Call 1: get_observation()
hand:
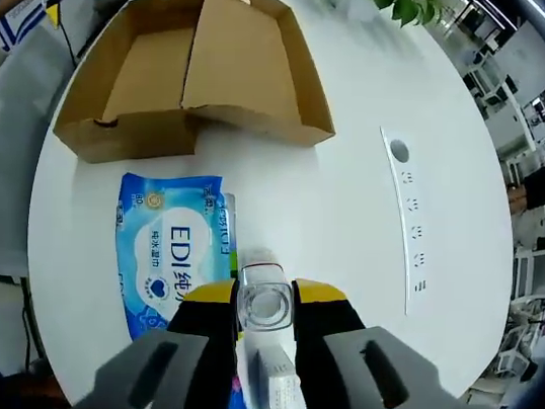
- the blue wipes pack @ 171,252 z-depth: 17.0 cm
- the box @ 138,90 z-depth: 23.3 cm
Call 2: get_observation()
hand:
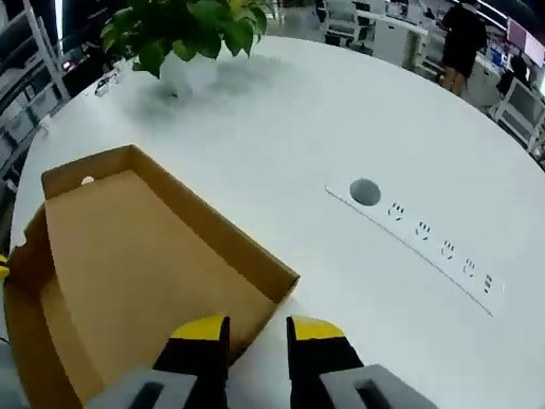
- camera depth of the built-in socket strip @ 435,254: 20.1 cm
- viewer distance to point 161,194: 25.2 cm
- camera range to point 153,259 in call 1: 16.6 cm
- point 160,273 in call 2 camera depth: 17.2 cm
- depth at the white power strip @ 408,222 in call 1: 26.3 cm
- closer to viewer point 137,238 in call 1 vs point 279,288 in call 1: point 279,288 in call 1
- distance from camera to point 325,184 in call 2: 26.7 cm
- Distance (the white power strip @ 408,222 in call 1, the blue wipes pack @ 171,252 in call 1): 30.0 cm
